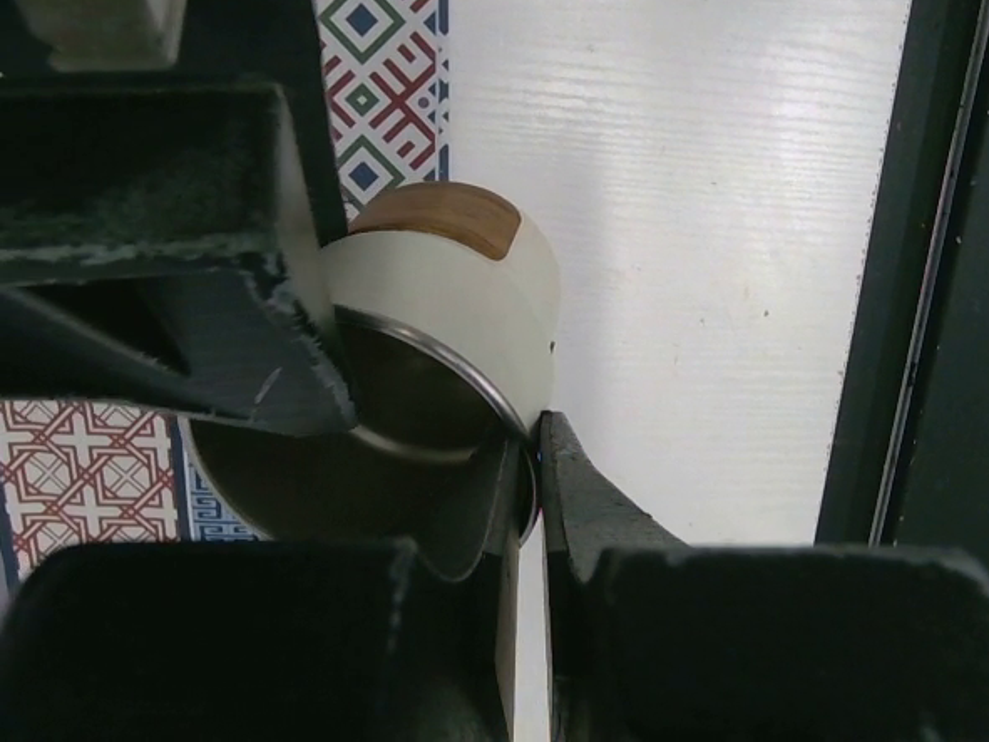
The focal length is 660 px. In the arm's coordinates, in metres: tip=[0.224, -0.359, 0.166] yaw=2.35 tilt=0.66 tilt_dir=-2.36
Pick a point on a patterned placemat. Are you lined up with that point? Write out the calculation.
Patterned placemat: at (91, 473)
Where the gripper would land if it went straight down: (537, 313)
Gap right in the image: about -0.217 m
Gap up in the image: about -0.078 m
Image right, in the arm's axes = (cos(yaw), sin(yaw)) = (cos(2.35), sin(2.35)) = (-0.703, 0.711)
Image up, in the arm's axes = (-sin(yaw), cos(yaw)) = (-0.711, -0.703)
Move = gap right * image right + gap up * image up = -0.217 * (-0.703, 0.711) + (-0.078) * (-0.711, -0.703) = (0.208, -0.099) m
Target = tip + move = (0.224, -0.359) + (0.208, -0.099) = (0.432, -0.458) m
Length of the move = sqrt(0.208^2 + (-0.099)^2) = 0.230 m
Lined up (within 0.02 m)? 0.230 >= 0.02, so no
